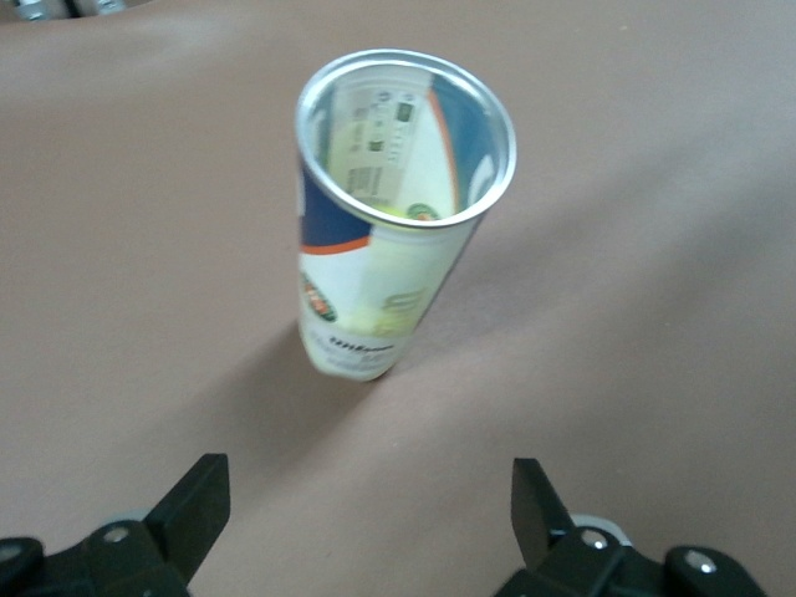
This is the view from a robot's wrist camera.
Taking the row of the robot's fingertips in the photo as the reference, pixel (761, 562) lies below it.
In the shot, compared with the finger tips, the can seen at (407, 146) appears higher.
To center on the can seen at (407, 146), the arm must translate right.
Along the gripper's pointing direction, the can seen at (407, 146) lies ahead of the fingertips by 8.7 centimeters.
